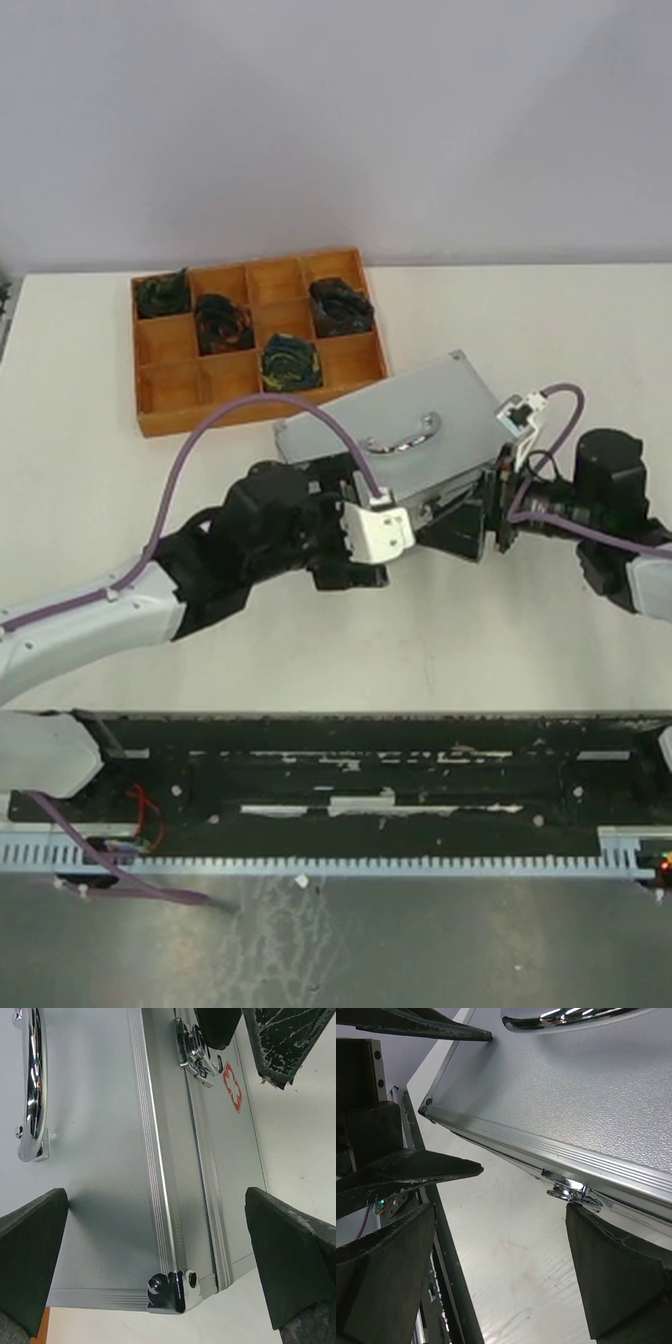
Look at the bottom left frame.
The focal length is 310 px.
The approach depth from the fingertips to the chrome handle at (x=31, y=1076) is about 4.5 centimetres.
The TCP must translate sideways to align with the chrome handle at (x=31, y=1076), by 6.0 centimetres left.
